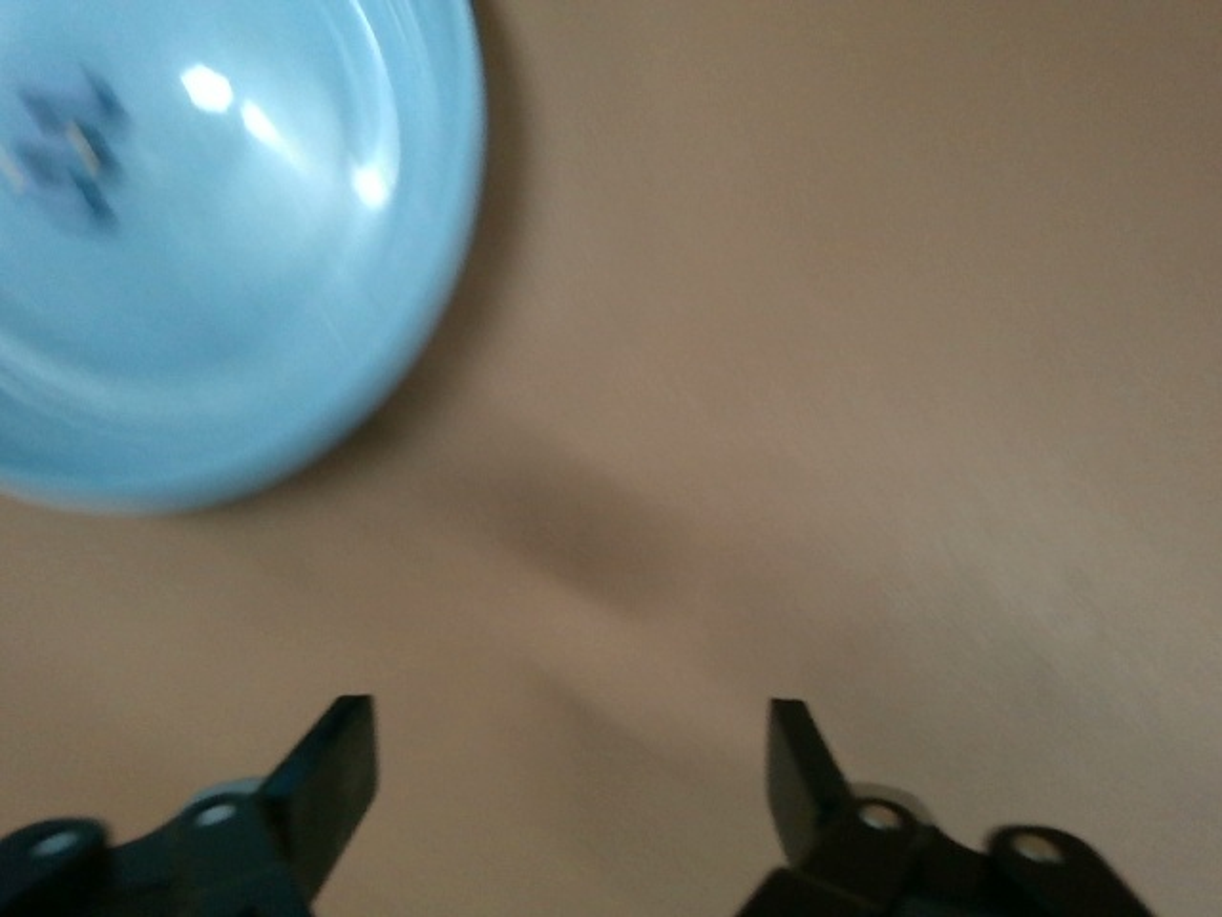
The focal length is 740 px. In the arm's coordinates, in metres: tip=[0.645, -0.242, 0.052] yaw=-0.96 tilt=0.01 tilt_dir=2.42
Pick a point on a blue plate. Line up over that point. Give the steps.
Blue plate: at (239, 180)
Going straight down, the gripper lands at: (585, 658)
Offset right in the picture ≈ -0.091 m
Offset up in the picture ≈ 0.138 m
Picture right, in the arm's axes = (cos(yaw), sin(yaw)) = (cos(-0.96), sin(-0.96)) = (0.574, -0.819)
Picture up, in the arm's axes = (-sin(yaw), cos(yaw)) = (0.819, 0.574)
Move = offset right × picture right + offset up × picture up = -0.091 × (0.574, -0.819) + 0.138 × (0.819, 0.574) = (0.061, 0.154) m
Target = tip + move = (0.645, -0.242) + (0.061, 0.154) = (0.706, -0.088) m
Distance to move = √(0.061² + 0.154²) = 0.166 m
Lined up to begin with (within 0.02 m)? 0.166 ≥ 0.02, so no
